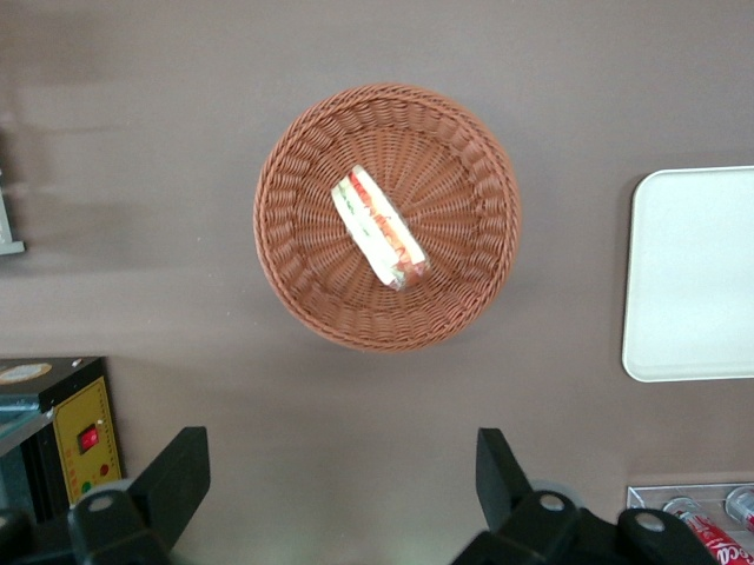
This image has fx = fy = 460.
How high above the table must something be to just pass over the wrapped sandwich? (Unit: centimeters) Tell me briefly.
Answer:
The top of the wrapped sandwich is 12.8 centimeters above the table.
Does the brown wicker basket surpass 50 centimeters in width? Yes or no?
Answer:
No
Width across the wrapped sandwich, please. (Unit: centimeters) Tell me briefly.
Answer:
The wrapped sandwich is approximately 5.2 centimeters in width.
